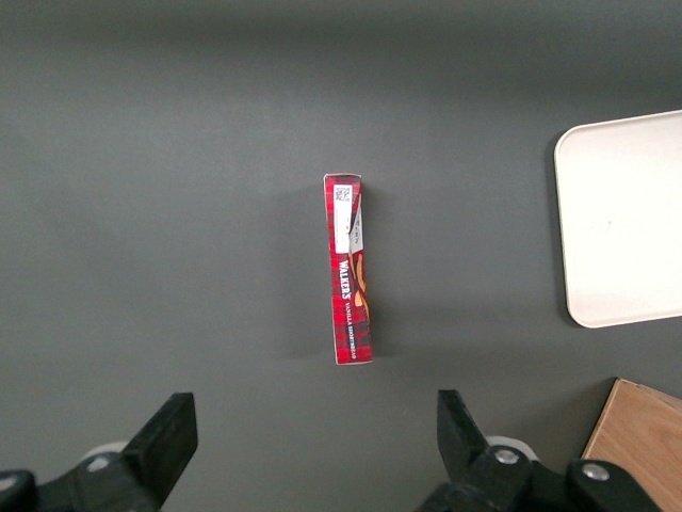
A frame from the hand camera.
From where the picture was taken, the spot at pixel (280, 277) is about 22 in away.
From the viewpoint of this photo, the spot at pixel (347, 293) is 18 in away.
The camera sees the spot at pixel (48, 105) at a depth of 21 in.
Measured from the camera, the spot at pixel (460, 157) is 21 in away.
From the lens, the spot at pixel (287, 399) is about 23 in away.
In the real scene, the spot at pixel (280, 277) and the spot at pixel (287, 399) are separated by 7 in, point to point.
